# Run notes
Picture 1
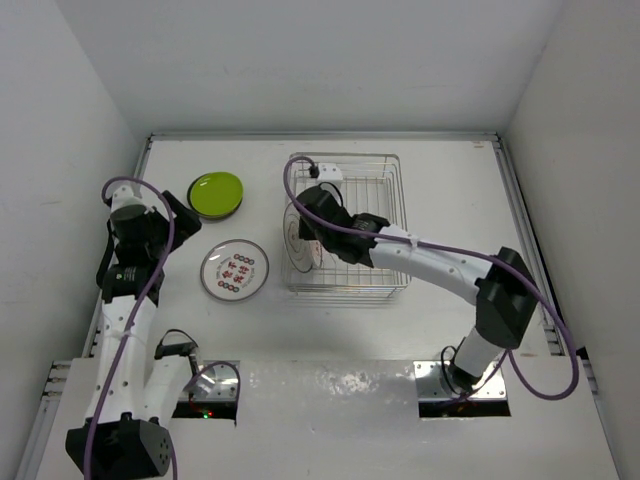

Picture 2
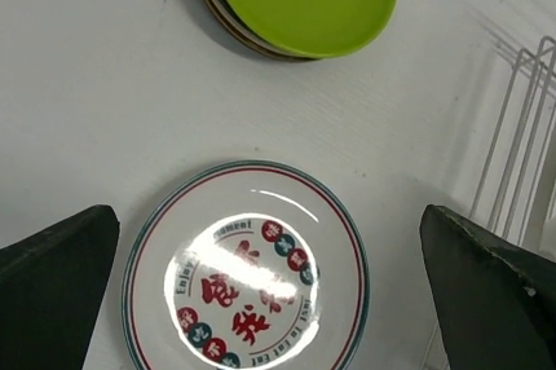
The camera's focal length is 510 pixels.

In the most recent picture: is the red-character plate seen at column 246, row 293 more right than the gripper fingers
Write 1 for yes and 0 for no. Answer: 0
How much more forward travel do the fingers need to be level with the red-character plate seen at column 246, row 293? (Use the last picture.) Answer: 65 mm
